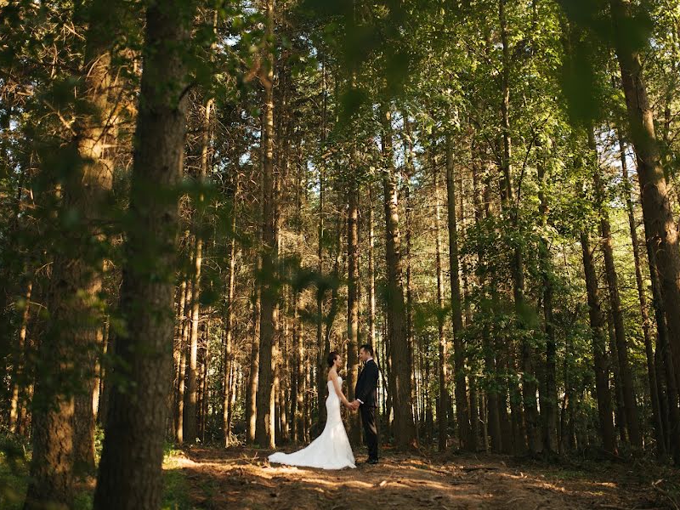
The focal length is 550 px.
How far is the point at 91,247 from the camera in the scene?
9.82 feet

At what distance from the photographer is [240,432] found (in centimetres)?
3960

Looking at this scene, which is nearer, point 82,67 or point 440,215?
point 82,67

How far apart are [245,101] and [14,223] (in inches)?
468

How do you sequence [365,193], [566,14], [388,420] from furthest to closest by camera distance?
[388,420] → [365,193] → [566,14]

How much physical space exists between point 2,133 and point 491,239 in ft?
31.6

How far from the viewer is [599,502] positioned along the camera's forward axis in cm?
880

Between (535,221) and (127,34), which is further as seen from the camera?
(535,221)

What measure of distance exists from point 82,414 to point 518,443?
18949mm

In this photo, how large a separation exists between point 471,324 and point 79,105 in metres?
12.8

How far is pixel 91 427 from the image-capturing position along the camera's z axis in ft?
28.0

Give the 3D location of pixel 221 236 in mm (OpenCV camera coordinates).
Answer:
(-331, -51, 1546)

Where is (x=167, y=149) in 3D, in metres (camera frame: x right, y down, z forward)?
(-1.29, -0.79, 4.14)

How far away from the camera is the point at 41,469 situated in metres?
6.56

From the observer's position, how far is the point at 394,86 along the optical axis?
1.42 meters

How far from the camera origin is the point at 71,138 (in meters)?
7.29

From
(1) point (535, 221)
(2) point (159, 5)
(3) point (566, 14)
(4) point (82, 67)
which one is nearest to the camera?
(3) point (566, 14)

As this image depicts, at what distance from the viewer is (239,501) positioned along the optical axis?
7.30 meters

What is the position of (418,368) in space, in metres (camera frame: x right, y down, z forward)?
(6.13, 8.84, 42.92)

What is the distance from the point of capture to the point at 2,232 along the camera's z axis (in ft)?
10.7

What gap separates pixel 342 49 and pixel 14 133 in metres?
2.99

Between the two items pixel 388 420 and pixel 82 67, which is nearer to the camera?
pixel 82 67

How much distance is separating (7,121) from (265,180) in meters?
13.2
